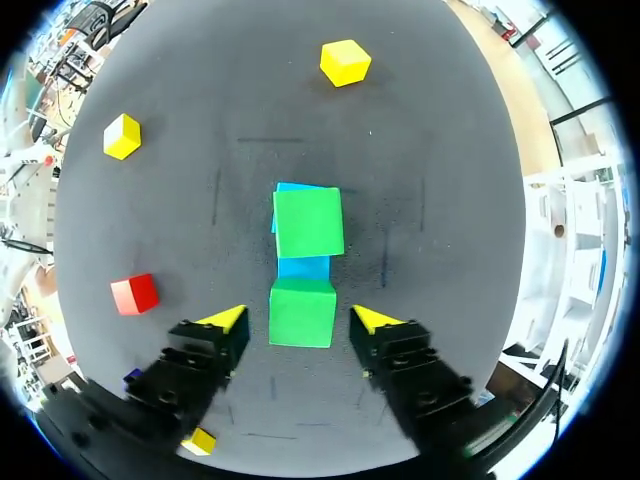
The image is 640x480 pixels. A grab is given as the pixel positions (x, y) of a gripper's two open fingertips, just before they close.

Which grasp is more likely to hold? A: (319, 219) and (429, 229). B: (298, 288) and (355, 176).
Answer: B

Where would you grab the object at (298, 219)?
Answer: [[263, 227], [354, 223]]

